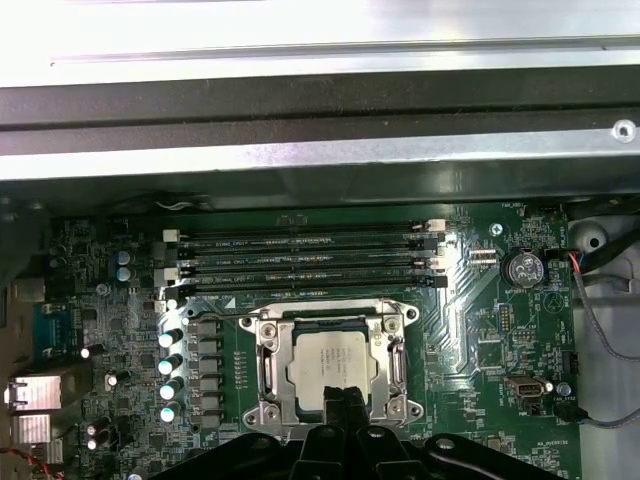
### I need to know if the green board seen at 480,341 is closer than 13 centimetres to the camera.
no

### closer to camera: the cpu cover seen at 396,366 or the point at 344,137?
That's the point at 344,137.

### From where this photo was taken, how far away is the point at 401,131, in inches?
3.1 inches from the camera.

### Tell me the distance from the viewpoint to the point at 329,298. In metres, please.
Maybe 0.225 metres.

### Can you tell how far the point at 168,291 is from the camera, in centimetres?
About 22.0 centimetres from the camera.

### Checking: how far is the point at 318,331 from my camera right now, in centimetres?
Estimated at 22.0 centimetres.

